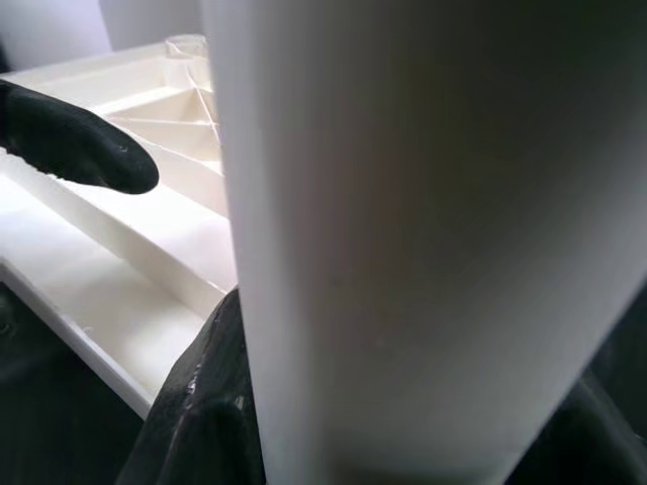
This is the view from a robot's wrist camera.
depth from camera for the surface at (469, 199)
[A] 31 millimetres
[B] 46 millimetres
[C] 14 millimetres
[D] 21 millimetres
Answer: B
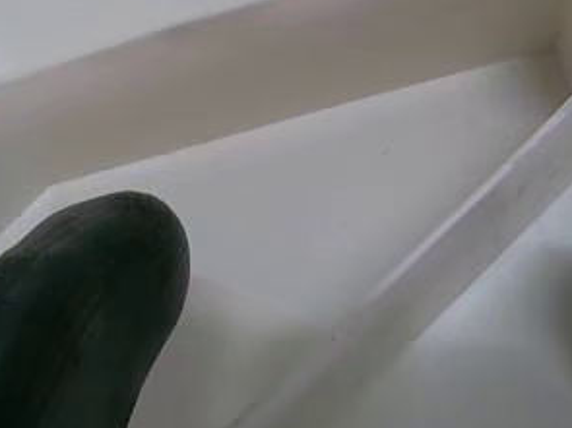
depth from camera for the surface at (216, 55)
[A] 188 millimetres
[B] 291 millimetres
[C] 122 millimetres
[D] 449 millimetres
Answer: C
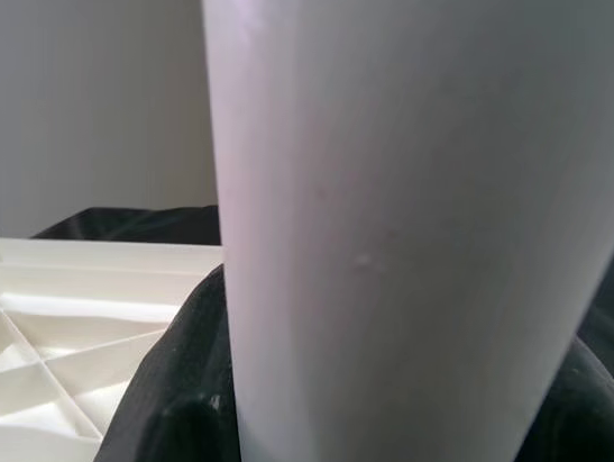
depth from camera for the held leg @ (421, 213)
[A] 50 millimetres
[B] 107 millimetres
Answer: A
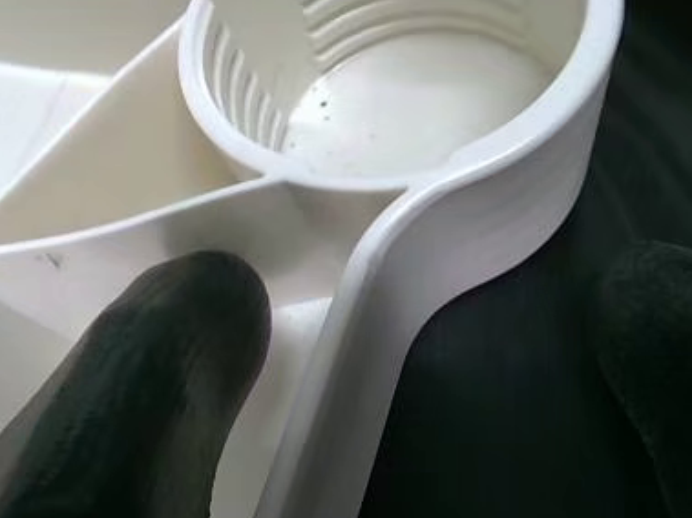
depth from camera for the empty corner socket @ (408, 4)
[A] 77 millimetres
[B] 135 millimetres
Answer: B
